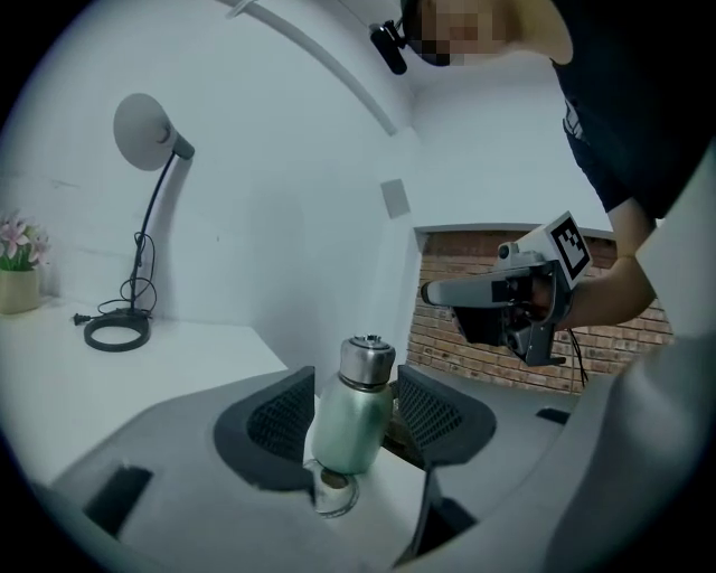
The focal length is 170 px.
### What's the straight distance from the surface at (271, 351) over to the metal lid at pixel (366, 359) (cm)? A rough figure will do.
About 34 cm

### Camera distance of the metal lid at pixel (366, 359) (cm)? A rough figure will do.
About 14 cm

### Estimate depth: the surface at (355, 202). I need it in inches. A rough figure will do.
About 31 in

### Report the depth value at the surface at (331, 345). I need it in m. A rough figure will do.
About 0.76 m

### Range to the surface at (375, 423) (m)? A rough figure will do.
About 0.13 m

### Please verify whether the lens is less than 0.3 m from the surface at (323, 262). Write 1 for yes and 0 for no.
0

